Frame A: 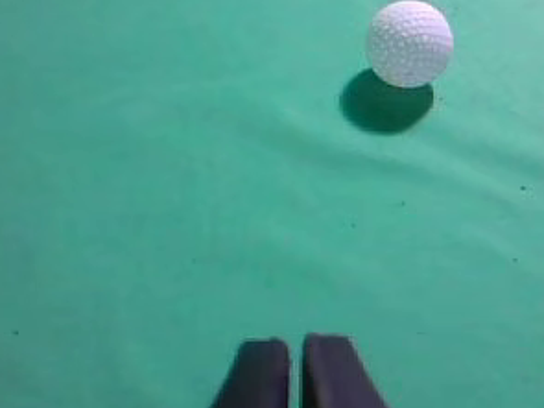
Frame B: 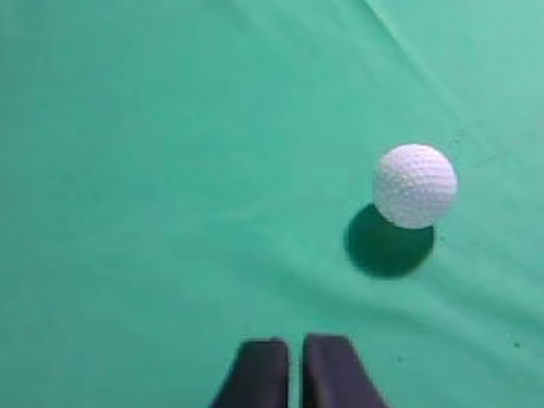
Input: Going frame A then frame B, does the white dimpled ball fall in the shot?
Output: yes
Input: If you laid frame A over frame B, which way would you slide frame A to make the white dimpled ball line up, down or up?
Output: down
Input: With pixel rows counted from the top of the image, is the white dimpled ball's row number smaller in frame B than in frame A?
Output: no
